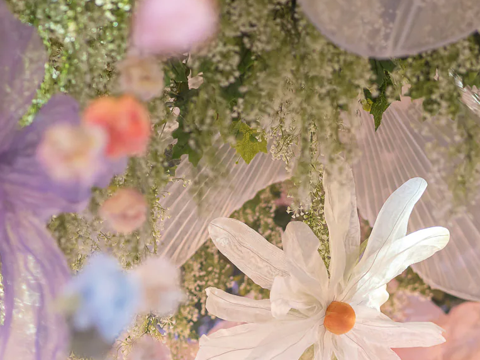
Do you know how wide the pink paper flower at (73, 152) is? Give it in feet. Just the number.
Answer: 0.3
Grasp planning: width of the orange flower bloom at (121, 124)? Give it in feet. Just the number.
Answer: 0.3
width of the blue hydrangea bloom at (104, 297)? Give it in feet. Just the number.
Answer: 0.4
